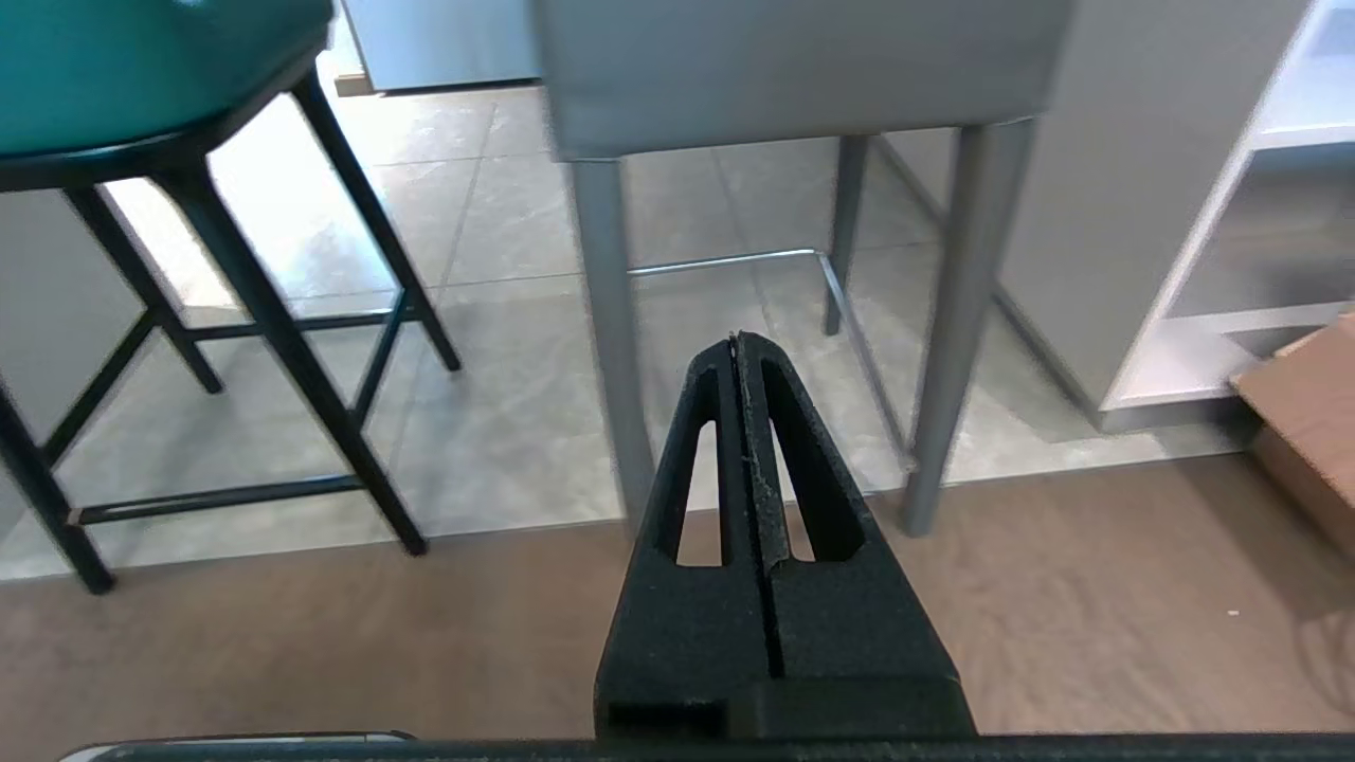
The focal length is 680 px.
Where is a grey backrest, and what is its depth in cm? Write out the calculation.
Position in the image: (670, 72)
Edge pixels: (544, 79), (1050, 79)
Span in pixels = 1050 - 544 = 506 px
Real span ~ 39.0 cm
Depth = focal length * real span / span in pixels = 680 * 39.0 / 506 = 52.4 cm
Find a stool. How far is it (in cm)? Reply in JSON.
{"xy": [152, 72], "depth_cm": 53.2}
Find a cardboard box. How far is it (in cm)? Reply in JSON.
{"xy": [1296, 389], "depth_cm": 84.0}
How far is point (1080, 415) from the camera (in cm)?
106.7
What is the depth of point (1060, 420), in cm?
106.1
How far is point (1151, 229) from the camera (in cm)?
80.2
